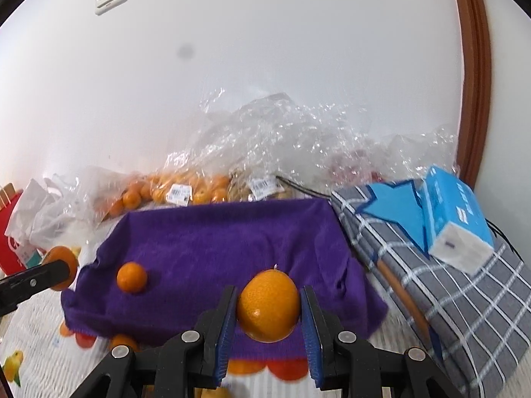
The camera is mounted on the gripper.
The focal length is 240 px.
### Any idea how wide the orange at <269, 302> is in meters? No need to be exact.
0.03

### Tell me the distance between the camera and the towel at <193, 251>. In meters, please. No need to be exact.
0.31

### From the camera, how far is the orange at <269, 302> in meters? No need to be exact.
0.10

